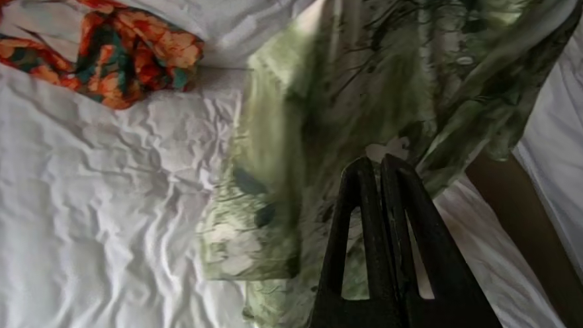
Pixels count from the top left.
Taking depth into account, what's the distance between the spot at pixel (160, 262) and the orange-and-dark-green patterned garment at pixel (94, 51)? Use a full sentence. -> The orange-and-dark-green patterned garment at pixel (94, 51) lies at a distance from the spot at pixel (160, 262) of about 45.4 centimeters.
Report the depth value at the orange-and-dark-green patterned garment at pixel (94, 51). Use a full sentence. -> The orange-and-dark-green patterned garment at pixel (94, 51) has a depth from the camera of 88.9 centimeters.
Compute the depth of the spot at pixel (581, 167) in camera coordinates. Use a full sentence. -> Looking through the camera, the spot at pixel (581, 167) is about 123.8 centimeters away.
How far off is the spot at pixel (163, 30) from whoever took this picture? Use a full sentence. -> From where the picture was taken, the spot at pixel (163, 30) is about 94.8 centimeters away.
